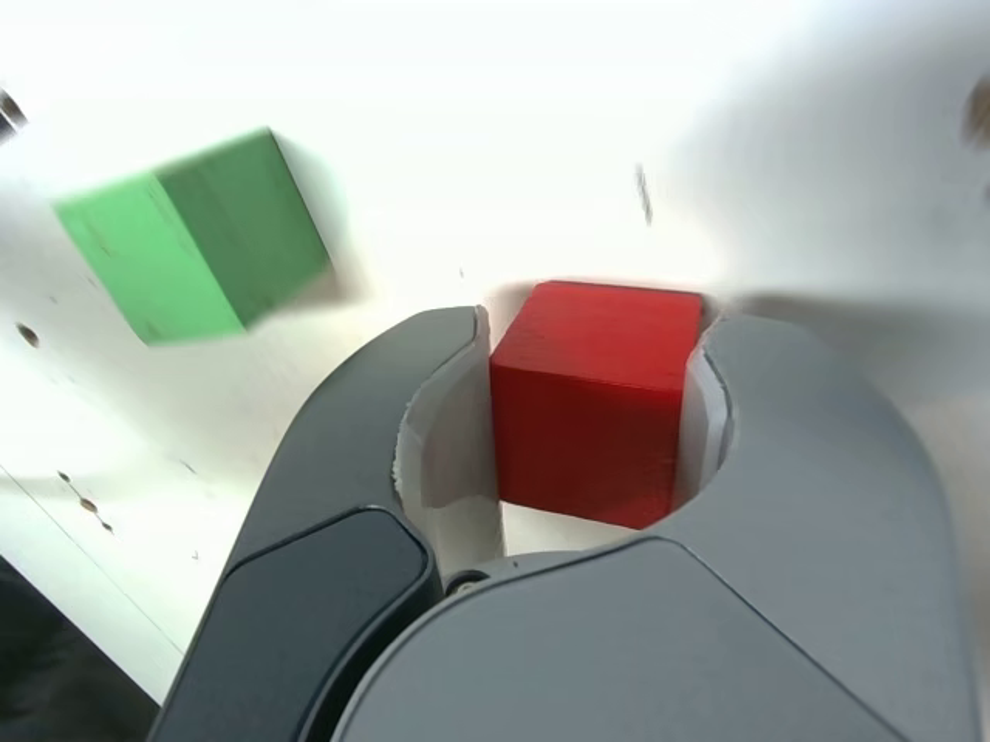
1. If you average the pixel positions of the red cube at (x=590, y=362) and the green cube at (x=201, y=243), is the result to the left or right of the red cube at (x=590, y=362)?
Left
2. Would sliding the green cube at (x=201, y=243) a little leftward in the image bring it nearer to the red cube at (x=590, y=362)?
No
